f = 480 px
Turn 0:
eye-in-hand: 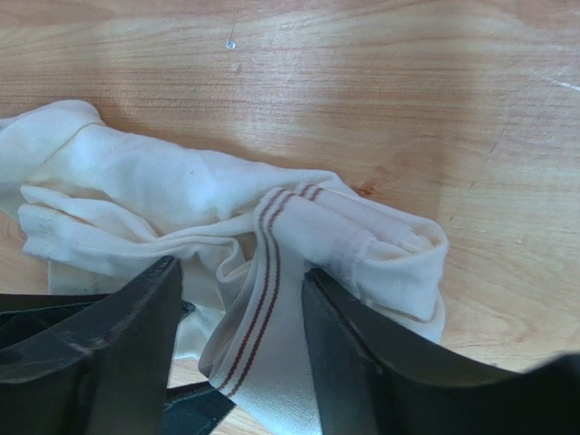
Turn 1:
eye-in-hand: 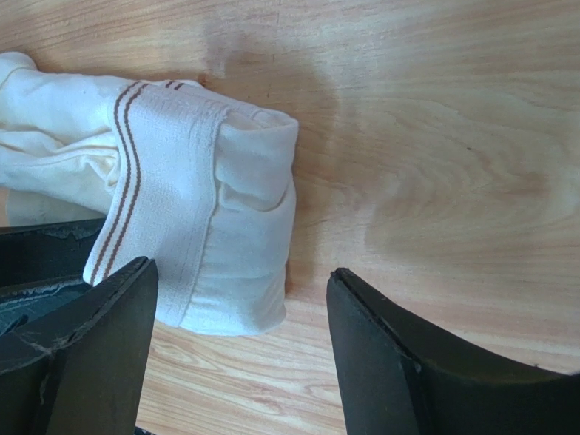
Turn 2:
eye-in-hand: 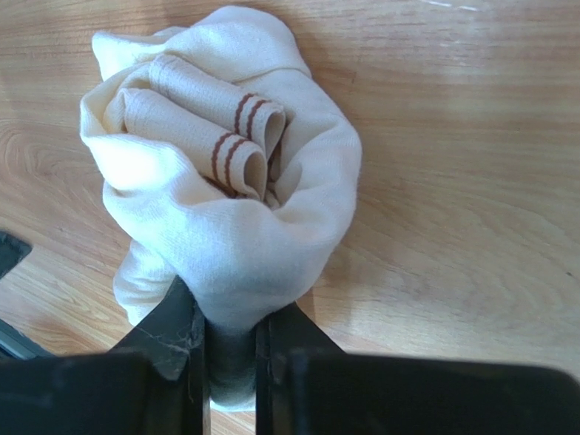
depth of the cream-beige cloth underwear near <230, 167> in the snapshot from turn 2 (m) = 0.108
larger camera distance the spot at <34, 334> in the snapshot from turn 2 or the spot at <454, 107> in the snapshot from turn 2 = spot at <34, 334> in the snapshot from turn 2
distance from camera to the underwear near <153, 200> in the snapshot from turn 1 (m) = 0.147
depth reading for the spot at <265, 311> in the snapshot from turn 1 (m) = 0.161
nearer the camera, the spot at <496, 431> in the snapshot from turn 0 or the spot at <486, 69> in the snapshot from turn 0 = spot at <496, 431> in the snapshot from turn 0
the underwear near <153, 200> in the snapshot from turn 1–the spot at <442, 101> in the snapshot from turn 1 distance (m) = 0.089
